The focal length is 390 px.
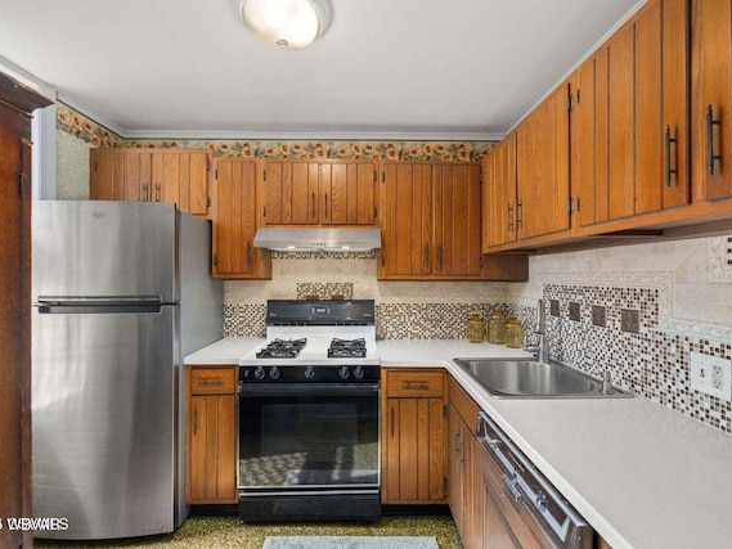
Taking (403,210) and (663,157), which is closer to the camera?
(663,157)

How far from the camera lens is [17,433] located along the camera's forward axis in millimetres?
904

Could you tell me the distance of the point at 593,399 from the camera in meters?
1.53

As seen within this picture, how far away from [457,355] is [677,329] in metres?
1.18

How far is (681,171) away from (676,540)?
835 millimetres

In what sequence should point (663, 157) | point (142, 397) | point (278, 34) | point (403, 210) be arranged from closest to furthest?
point (663, 157) < point (278, 34) < point (142, 397) < point (403, 210)

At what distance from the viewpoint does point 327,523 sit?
2.23m

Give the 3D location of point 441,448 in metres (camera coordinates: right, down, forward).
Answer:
(0.44, 1.00, 2.27)

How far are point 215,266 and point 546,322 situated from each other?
84.7 inches

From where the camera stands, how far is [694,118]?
0.96 meters

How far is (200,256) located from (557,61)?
2296 millimetres

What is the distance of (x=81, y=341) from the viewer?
6.70 ft

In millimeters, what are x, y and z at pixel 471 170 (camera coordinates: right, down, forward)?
(725, -715, 2700)

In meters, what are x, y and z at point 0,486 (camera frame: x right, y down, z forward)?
(-0.80, 0.46, 0.86)

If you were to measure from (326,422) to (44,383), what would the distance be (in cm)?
147

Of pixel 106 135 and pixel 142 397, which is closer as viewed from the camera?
pixel 142 397

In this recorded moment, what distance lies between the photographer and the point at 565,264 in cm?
218

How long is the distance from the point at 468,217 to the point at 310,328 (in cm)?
136

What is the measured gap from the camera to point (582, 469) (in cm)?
98

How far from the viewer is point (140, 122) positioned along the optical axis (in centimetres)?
275

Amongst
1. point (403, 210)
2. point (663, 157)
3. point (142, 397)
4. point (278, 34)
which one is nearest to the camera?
point (663, 157)

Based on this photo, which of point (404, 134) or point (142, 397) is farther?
point (404, 134)

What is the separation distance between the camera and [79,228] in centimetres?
206
